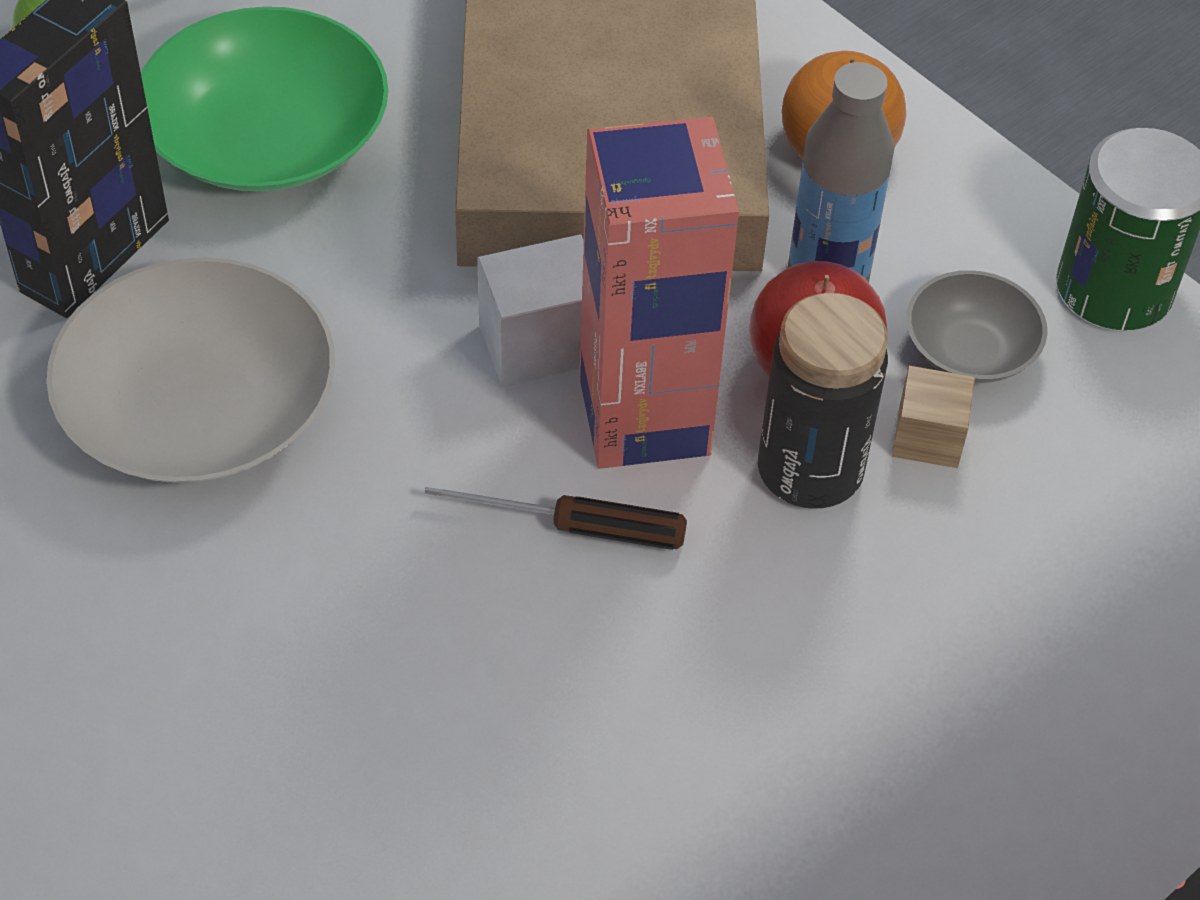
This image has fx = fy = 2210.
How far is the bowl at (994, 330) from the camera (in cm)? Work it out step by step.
True span: about 8.5 cm
Edge pixels: (909, 303), (1043, 347)
Span in the image = sqrt((1043 - 909)^2 + (347 - 303)^2) = 141 px
Depth = focal length * true span / span in the image = 2210 * 8.5 / 141 = 133.2 cm
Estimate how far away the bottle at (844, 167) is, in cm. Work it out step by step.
True span: about 5.1 cm
Edge pixels: (803, 160), (888, 176)
Span in the image = sqrt((888 - 803)^2 + (176 - 160)^2) = 86 px
Depth = focal length * true span / span in the image = 2210 * 5.1 / 86 = 131.1 cm
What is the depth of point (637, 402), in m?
1.252
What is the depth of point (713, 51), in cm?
143.4
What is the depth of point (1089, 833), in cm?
116.7
